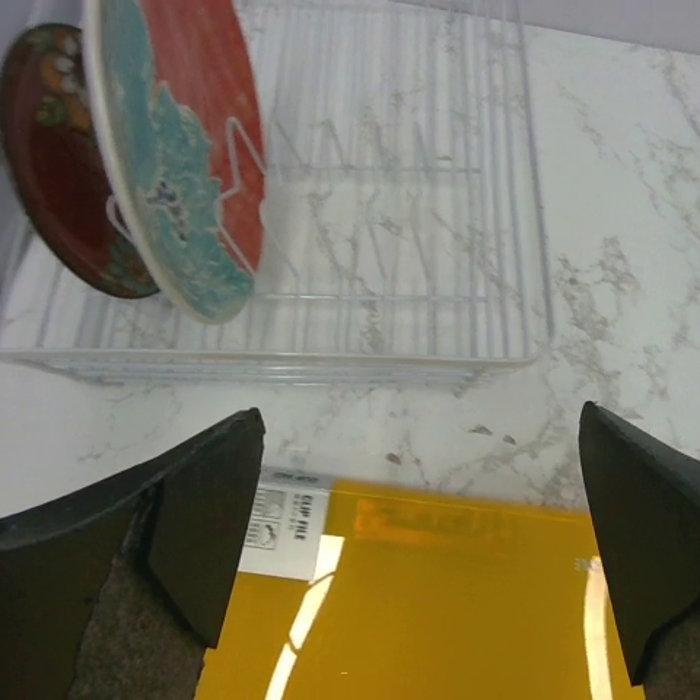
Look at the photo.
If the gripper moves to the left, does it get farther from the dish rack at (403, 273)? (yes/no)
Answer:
No
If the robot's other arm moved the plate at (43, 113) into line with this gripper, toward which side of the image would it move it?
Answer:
right
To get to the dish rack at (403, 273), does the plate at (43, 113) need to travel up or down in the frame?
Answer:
down
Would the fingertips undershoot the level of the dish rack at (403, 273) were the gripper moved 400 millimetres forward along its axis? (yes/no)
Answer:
No
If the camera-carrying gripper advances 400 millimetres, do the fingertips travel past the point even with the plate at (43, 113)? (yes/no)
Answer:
Yes
